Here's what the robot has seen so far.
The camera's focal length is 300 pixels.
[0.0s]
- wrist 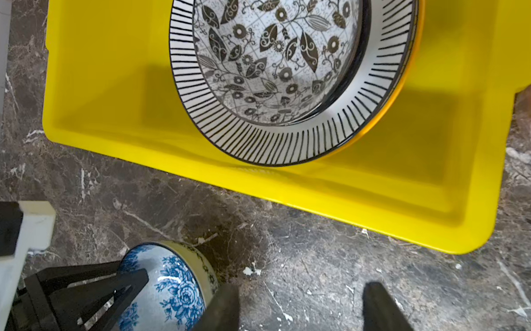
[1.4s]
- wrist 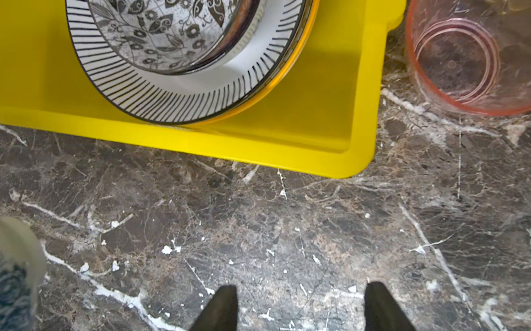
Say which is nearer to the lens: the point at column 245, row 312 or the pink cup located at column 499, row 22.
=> The pink cup located at column 499, row 22
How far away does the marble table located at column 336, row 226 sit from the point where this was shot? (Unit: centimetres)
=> 25.4 cm
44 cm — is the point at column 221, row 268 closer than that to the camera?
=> Yep
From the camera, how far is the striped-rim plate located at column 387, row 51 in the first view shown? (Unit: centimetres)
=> 18.4 cm
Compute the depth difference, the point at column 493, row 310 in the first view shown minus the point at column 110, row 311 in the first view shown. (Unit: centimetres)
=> -10.2 cm
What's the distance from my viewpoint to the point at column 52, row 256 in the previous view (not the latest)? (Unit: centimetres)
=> 49.7 cm
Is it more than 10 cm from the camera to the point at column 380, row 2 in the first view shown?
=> Yep
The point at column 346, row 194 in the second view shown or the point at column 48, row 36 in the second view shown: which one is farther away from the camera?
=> The point at column 48, row 36 in the second view shown
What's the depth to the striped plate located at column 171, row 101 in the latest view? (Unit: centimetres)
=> 23.7 cm
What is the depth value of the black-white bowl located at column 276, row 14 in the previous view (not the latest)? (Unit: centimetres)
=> 21.0 cm
